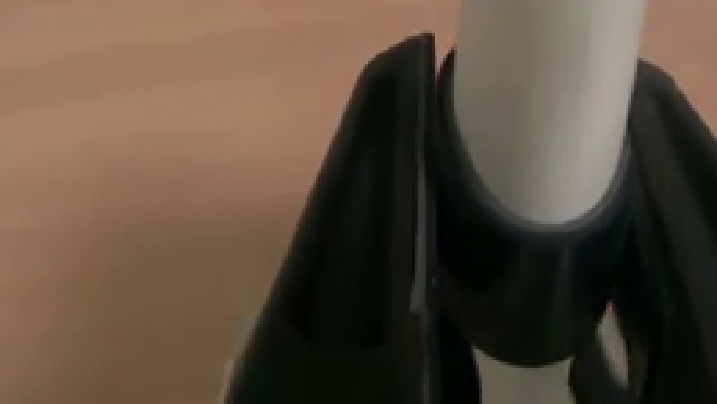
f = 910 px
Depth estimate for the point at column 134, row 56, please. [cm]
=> 54.6
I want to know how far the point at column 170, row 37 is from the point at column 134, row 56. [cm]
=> 2.6
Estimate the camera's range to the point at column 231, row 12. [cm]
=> 57.3
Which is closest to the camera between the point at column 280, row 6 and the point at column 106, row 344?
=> point at column 106, row 344
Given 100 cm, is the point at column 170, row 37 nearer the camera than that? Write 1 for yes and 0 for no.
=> 1
